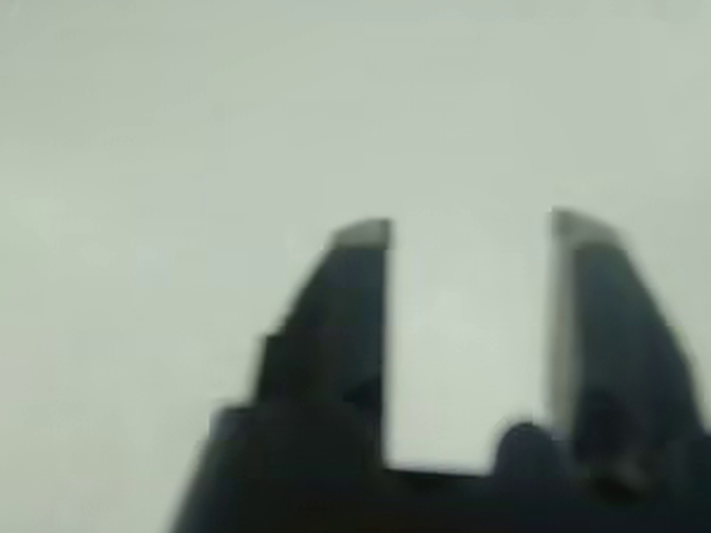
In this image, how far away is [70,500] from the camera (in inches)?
14.65

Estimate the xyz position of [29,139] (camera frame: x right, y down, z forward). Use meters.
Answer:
(-0.200, -0.079, 0.480)

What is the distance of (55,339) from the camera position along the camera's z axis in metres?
0.41

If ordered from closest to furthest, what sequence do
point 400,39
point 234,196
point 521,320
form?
point 521,320 < point 400,39 < point 234,196

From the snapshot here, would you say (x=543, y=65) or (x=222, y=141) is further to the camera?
(x=222, y=141)

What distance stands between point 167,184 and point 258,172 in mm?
67

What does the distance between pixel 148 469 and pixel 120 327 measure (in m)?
0.07

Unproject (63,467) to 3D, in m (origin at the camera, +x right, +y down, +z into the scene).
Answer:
(-0.147, 0.103, 0.384)

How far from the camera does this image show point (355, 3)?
0.29m

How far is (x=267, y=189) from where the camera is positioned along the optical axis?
12.19 inches

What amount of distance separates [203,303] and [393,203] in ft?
0.37

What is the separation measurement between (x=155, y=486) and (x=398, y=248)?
163 millimetres

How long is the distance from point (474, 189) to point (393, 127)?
4.7cm

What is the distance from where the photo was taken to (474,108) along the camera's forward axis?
0.784 feet

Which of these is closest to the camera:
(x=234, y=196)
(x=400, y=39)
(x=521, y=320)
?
(x=521, y=320)

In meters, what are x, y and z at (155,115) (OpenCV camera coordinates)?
(-0.099, -0.076, 0.380)

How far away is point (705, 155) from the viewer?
0.18 meters

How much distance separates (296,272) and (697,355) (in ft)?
0.54

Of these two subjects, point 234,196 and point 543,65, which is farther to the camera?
point 234,196

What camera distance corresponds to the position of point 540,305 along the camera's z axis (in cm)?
20.8

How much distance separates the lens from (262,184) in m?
0.31

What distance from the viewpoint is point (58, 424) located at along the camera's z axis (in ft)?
1.29
